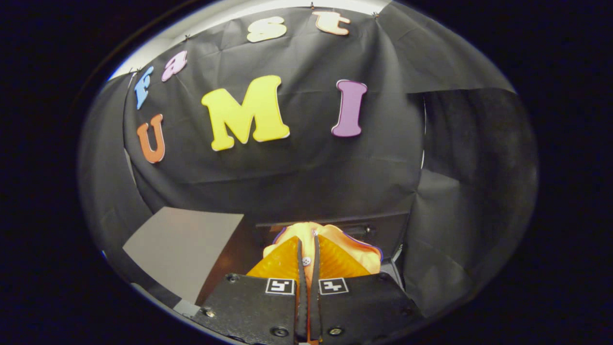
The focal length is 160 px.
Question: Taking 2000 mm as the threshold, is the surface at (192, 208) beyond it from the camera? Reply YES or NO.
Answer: NO

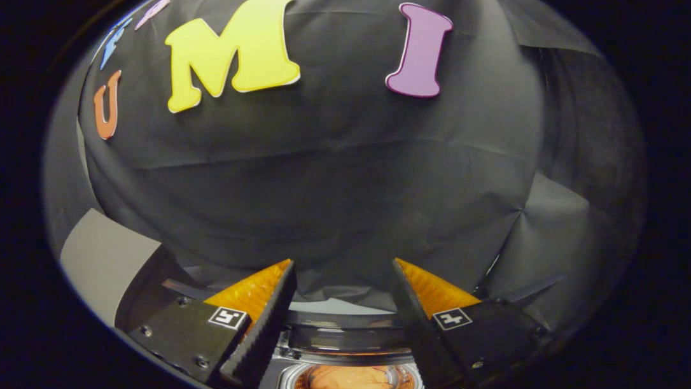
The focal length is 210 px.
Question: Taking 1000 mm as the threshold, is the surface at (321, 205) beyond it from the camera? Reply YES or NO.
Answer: NO

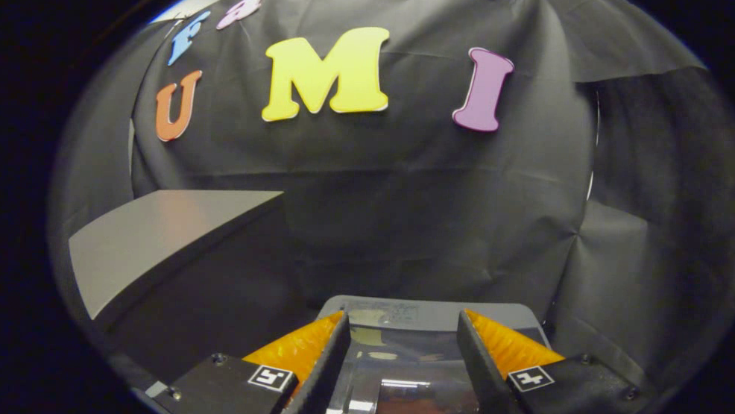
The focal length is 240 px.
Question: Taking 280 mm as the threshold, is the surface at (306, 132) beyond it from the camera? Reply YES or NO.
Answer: YES

